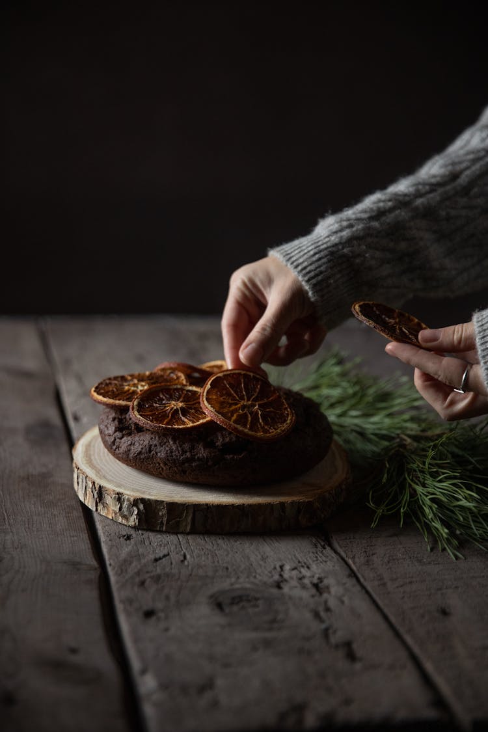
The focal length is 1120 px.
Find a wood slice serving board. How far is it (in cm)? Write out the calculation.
Location: (206, 501)
Opposite edges: (75, 487), (340, 503)
Span in pixels = sqrt((340 - 75)**2 + (503 - 487)**2) = 265 px
Physical span ~ 20.0 cm
Depth = focal length * physical span / span in pixels = 1120 * 20.0 / 265 = 84.5 cm
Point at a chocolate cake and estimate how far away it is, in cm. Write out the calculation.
Location: (221, 448)
Opposite edges: (107, 448), (328, 448)
Span in pixels = 328 - 107 = 221 px
Physical span ~ 17.0 cm
Depth = focal length * physical span / span in pixels = 1120 * 17.0 / 221 = 86.2 cm
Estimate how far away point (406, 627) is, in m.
0.743
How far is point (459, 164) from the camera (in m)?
1.032
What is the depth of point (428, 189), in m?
1.012
